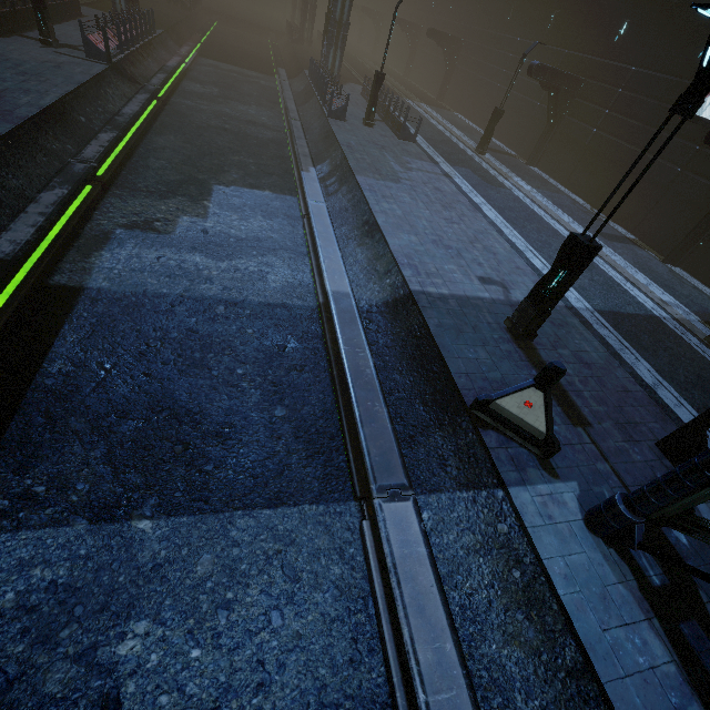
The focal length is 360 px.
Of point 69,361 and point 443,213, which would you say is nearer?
point 69,361

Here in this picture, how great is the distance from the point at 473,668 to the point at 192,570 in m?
3.82

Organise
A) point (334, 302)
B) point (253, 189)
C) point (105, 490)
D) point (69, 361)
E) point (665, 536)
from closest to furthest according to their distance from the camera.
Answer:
point (105, 490), point (665, 536), point (69, 361), point (334, 302), point (253, 189)

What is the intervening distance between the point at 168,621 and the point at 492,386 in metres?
6.21

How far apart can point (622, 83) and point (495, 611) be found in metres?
25.6

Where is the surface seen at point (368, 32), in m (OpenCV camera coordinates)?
(2.37, -55.09, 60.69)

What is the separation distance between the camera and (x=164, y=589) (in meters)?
4.43

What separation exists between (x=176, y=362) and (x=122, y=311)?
1.86 metres

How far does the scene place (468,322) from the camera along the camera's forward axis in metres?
8.45

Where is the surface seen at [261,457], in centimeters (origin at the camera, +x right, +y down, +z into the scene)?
(-157, 172, 595)

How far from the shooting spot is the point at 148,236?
948 centimetres

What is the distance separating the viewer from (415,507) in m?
5.23

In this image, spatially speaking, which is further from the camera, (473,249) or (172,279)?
(473,249)

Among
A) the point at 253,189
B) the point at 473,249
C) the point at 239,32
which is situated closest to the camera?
the point at 473,249

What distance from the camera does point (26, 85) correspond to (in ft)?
38.7

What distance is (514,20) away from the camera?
88.4 feet

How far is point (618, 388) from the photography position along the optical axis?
8062 mm

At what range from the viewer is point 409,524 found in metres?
5.03

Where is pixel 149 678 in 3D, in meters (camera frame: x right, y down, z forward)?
(-2.24, 3.52, 3.87)

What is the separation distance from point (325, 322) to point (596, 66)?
79.4ft

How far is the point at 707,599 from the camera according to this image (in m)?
4.97

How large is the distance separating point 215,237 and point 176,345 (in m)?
4.47

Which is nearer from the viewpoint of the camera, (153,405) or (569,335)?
(153,405)
